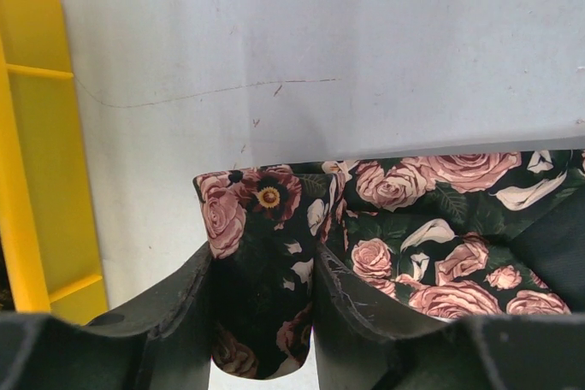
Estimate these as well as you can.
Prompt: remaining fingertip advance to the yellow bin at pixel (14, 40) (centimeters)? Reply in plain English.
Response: In the gripper's forward direction, the gap from the tips to the yellow bin at pixel (14, 40) measures 9.8 cm.

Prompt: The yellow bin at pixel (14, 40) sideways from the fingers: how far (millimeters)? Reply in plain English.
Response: The left-right offset of the yellow bin at pixel (14, 40) with respect to the end effector is 125 mm to the left.

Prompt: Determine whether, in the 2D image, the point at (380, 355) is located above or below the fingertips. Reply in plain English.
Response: In the 2D image, the point at (380, 355) is below the fingertips.

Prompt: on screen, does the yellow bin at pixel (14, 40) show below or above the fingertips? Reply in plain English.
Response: In the photo, the yellow bin at pixel (14, 40) is above the fingertips.

